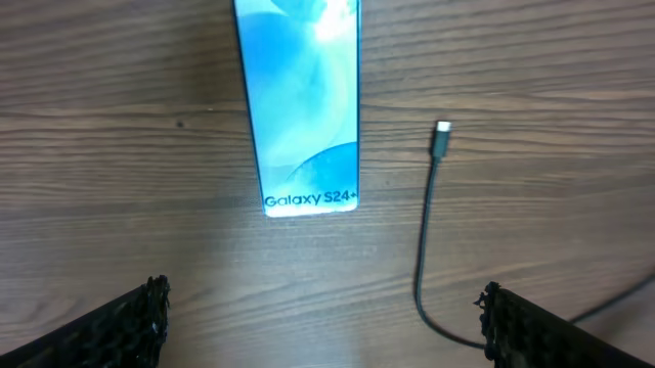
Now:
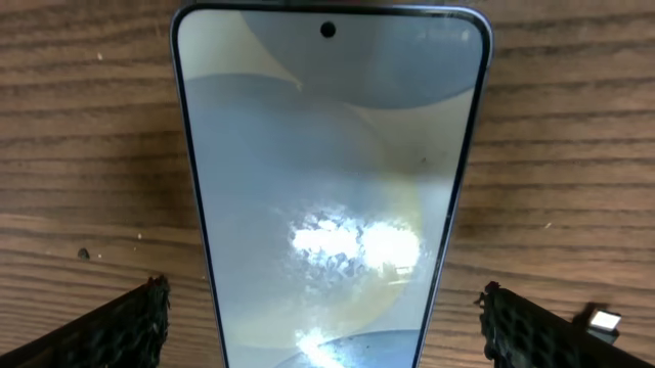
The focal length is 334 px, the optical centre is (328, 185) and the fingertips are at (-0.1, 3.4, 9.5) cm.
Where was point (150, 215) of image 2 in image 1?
[215, 95]
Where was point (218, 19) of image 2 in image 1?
out of view
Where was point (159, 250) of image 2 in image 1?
[221, 116]
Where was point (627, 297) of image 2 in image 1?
[454, 115]
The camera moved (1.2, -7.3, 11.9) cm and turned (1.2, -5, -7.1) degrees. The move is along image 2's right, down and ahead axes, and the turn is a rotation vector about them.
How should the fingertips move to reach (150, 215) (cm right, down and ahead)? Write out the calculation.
Same point in image 1: (215, 95)
Lens distortion: small
With the camera's turn undone = (215, 95) rotated by (-1.2, 5, 7.1) degrees = (258, 93)
Shift in y = 93 − 215 = -122 px
Pixels from centre = 93 − 185 = -92 px
Depth = (focal length × move down − pixels from centre × move ahead) / shift = (334 × (-7.3) − (-92) × 11.9) / (-122) = (-2438.2 − (-1094.8)) / (-122) = -1343.4 / (-122) = 11.0 cm
Right of the camera = (x − centre x) × depth / focal length = (150 − 328) × 11.0 / 334 = -5.9 cm
Down from the camera = (y − centre y) × depth / focal length = (215 − 185) × 11.0 / 334 = 1.0 cm
Offset = (right, down, depth) − fingertips = (-5.9, 1.0, 11.0) − (-0.1, 3.4, 9.5) = (-5.8, -2.4, 1.5) cm
Would closing now pinch that exact spot? no
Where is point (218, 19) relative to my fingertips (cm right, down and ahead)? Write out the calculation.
Same point in image 1: out of view, so can't triangulate
Depth ≈ 7.6 cm
Right of the camera = (x − centre x) × depth / focal length = (218 − 328) × 7.6 / 334 = -2.5 cm
Down from the camera = (y − centre y) × depth / focal length = (19 − 185) × 7.6 / 334 = -3.8 cm
Offset = (right, down, depth) − fingertips = (-2.5, -3.8, 7.6) − (-0.1, 3.4, 9.5) = (-2.4, -7.2, -1.9) cm
Would closing now pinch that exact spot? no
